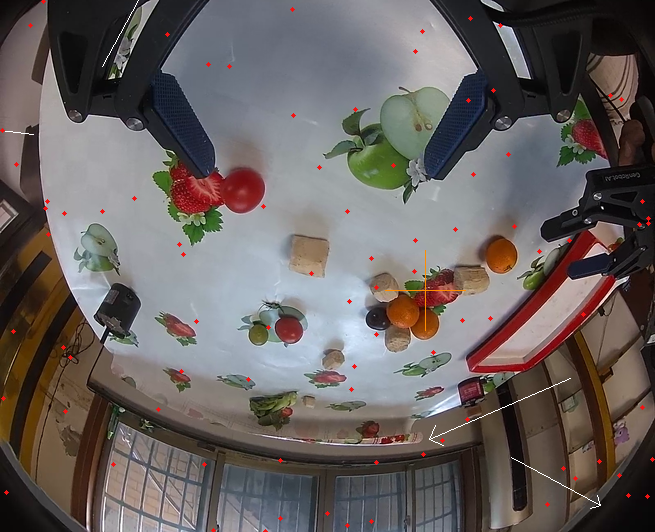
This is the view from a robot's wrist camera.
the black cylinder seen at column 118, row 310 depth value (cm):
26
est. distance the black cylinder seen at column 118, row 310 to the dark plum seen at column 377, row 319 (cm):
34
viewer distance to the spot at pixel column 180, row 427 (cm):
87
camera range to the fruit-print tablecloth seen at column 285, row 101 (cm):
15
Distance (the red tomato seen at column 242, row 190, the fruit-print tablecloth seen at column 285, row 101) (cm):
7
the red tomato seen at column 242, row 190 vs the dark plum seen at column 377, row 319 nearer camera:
red tomato
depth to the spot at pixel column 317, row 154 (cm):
17
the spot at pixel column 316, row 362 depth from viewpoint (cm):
36
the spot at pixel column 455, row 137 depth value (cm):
8
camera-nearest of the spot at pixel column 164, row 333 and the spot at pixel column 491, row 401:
spot at pixel column 164, row 333
